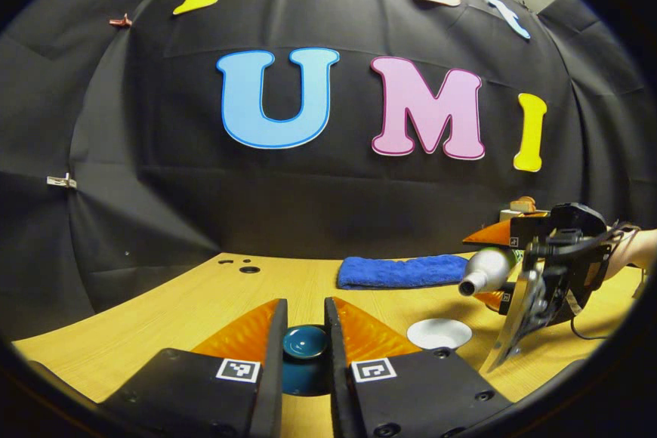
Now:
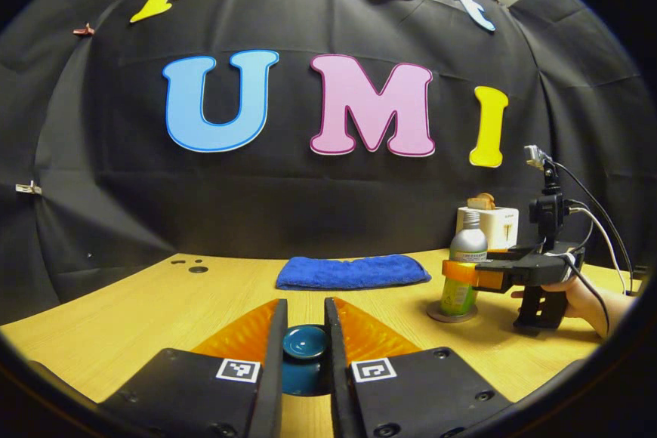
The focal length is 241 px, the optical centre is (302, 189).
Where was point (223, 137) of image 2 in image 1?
[284, 134]
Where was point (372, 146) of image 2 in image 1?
[429, 149]
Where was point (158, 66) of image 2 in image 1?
[210, 58]
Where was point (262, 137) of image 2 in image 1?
[323, 136]
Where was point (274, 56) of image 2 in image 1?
[335, 55]
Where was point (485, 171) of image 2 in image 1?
[526, 175]
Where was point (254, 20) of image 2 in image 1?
[309, 18]
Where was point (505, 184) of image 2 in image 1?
[542, 188]
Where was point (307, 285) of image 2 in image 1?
[371, 284]
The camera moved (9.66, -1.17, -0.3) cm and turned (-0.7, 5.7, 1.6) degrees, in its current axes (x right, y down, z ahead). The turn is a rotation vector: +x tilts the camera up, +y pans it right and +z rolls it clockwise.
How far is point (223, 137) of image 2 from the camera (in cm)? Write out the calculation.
In image 1: (284, 134)
Lens distortion: too large to triangulate
Estimated depth ≈ 59.7 cm
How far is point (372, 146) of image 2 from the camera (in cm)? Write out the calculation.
In image 1: (429, 149)
Lens distortion: too large to triangulate
Estimated depth ≈ 62.2 cm
